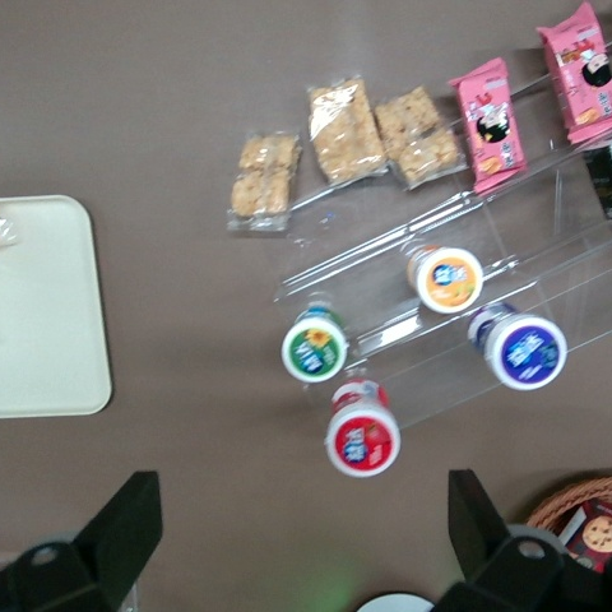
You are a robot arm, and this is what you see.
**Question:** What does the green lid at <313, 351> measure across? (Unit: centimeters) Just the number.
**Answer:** 6.0

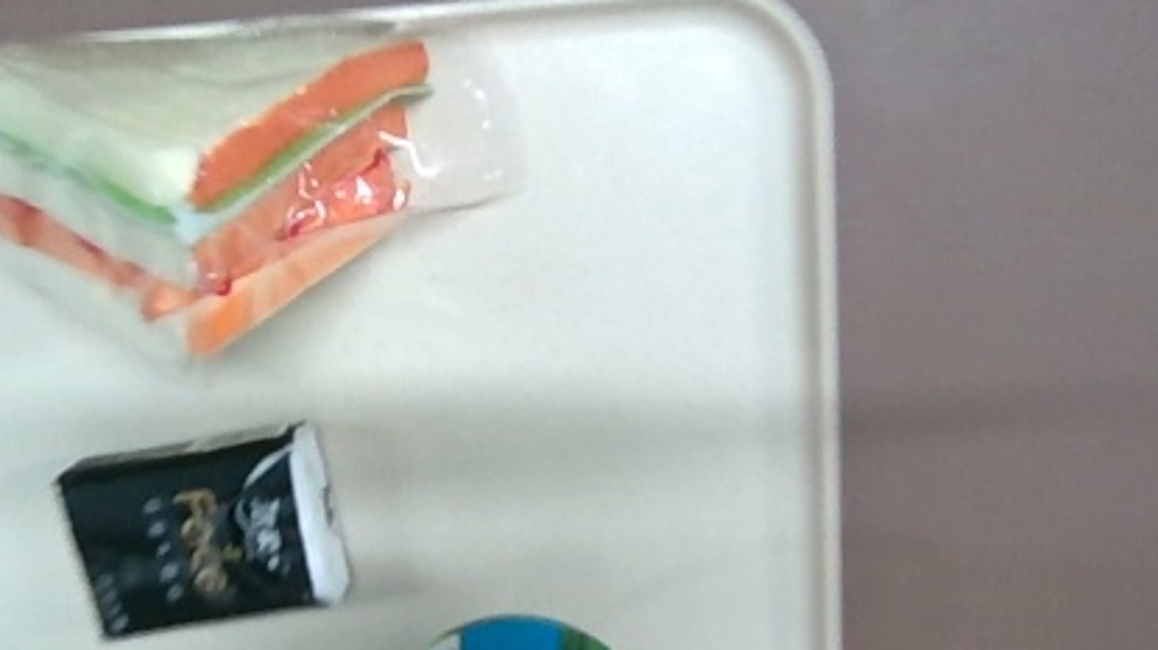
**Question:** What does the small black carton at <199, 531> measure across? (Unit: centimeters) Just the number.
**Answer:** 5.3

